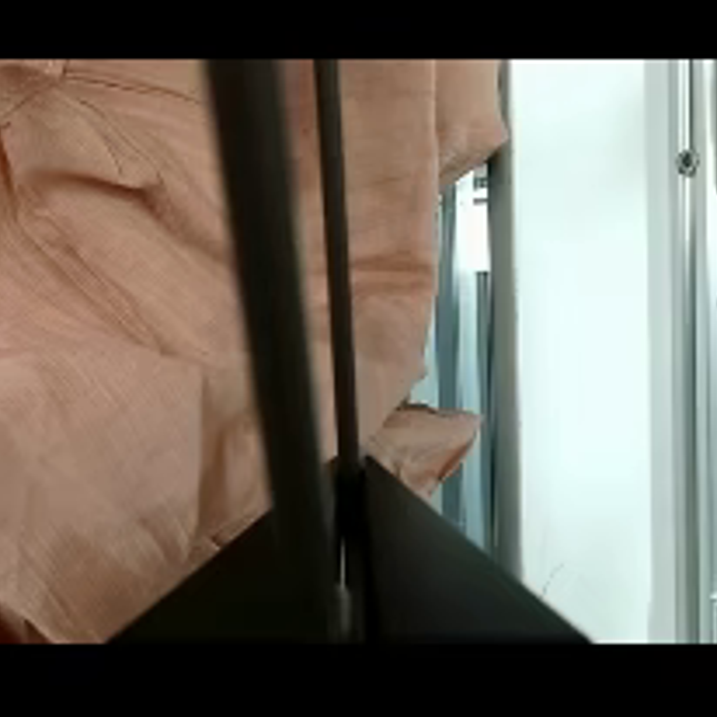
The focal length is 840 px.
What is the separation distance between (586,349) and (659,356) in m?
0.036

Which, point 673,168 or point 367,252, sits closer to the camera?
point 367,252

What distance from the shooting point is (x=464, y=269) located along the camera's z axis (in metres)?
0.315

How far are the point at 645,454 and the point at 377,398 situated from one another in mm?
176

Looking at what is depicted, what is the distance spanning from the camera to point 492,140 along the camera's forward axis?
27.7 cm

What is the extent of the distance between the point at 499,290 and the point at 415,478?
10.8 cm

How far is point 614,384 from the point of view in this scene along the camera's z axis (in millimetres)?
341

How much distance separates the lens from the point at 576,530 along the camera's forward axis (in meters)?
0.337

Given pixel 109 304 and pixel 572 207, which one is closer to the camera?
pixel 109 304

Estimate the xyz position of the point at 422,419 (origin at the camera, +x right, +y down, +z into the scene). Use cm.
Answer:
(1.8, 1.7, 23.7)

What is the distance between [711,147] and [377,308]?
0.657 ft

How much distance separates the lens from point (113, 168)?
19.5cm

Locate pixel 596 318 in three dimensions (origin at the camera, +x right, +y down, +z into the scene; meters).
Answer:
(0.095, -0.016, 0.337)

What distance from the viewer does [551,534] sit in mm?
333

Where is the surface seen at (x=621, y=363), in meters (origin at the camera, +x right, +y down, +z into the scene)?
(0.106, 0.002, 0.342)

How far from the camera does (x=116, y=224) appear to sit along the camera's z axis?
0.197 m

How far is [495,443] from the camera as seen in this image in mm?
323

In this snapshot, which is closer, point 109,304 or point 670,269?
point 109,304

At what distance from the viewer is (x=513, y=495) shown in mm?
326

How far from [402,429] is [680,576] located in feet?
0.616

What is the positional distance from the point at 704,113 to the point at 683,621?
0.212m
